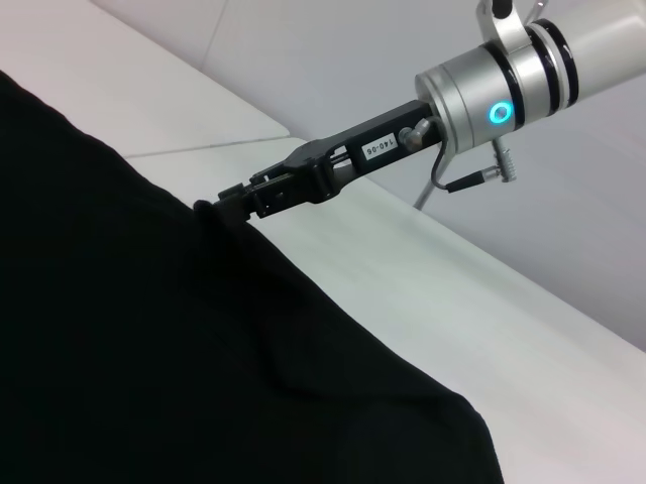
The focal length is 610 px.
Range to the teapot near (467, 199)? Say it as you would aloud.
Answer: Teapot not found.
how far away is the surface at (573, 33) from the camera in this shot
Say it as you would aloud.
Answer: Thirteen inches.
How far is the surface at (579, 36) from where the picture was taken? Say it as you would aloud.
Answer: Thirteen inches.
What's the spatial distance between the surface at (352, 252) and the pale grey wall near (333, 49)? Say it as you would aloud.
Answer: Fourteen inches.
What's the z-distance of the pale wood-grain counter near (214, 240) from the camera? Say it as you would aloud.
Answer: No pale wood-grain counter in this image.
